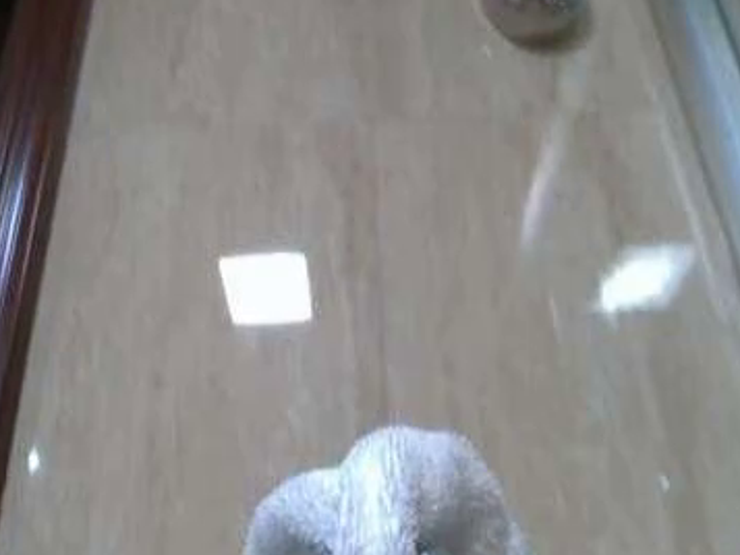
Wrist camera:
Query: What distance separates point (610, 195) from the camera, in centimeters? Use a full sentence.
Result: From the viewpoint of this photo, point (610, 195) is 47 cm away.
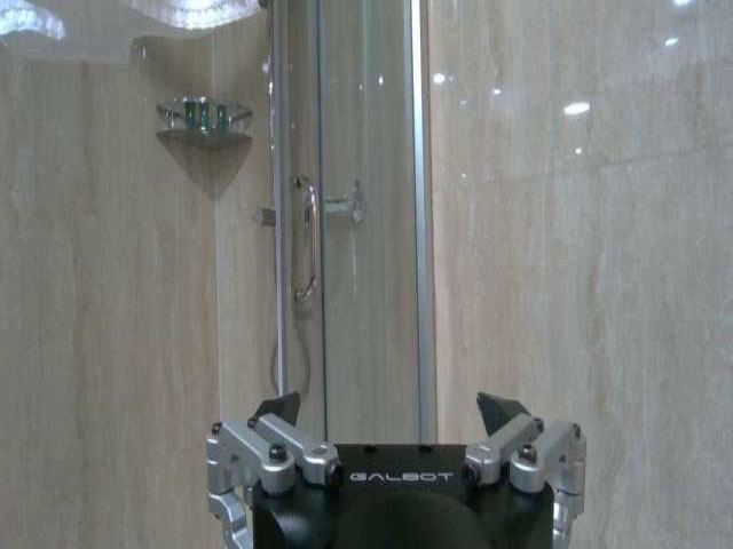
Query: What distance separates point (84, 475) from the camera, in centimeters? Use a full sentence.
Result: From the viewpoint of this photo, point (84, 475) is 105 cm away.
